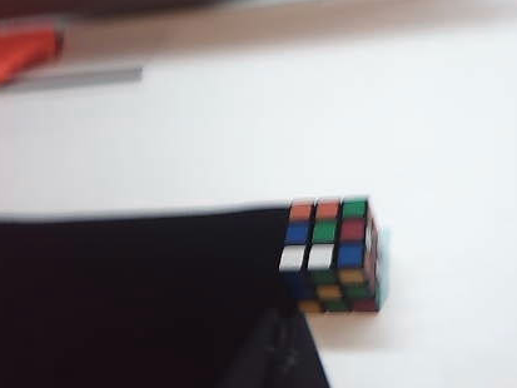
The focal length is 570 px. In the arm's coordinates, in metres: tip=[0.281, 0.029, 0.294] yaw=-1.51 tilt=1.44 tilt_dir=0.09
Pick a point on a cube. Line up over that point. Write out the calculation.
Cube: at (332, 253)
Going straight down, the gripper lands: below the image
Error right in the image ≈ -0.043 m
Error up in the image ≈ 0.176 m
Image right, in the arm's axes = (cos(yaw), sin(yaw)) = (cos(-1.51), sin(-1.51)) = (0.061, -0.998)
Image up, in the arm's axes = (-sin(yaw), cos(yaw)) = (0.998, 0.061)
Move = error right × image right + error up × image up = -0.043 × (0.061, -0.998) + 0.176 × (0.998, 0.061) = (0.173, 0.054) m
Target = tip + move = (0.281, 0.029) + (0.173, 0.054) = (0.454, 0.083) m
Distance to move = √(0.173² + 0.054²) = 0.181 m
Lined up before moving (within 0.02 m)? 0.181 ≥ 0.02, so no
